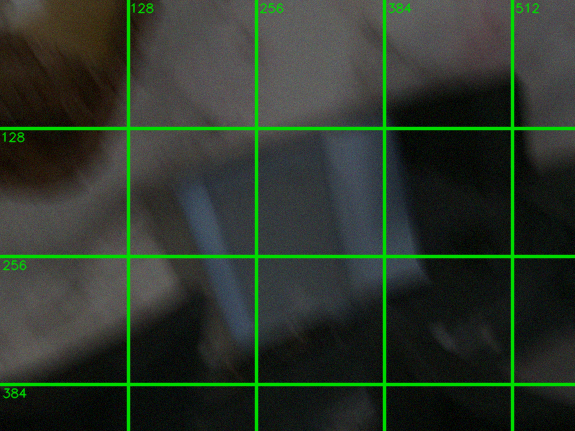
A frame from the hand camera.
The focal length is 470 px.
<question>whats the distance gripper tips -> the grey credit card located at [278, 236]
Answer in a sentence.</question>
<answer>Distance from the claw tips to the grey credit card located at [278, 236] is estimated at 8.8 cm.</answer>
